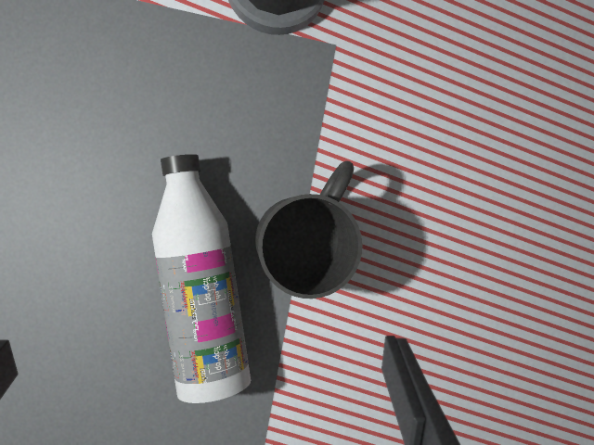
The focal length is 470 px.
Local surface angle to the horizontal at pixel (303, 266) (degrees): 0
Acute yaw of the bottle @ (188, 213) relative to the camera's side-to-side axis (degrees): 82
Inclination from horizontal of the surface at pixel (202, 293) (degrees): 10
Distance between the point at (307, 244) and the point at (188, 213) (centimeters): 11.4
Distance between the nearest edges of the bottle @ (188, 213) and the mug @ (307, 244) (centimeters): 2.0
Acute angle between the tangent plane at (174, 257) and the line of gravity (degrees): 68
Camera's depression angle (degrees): 83
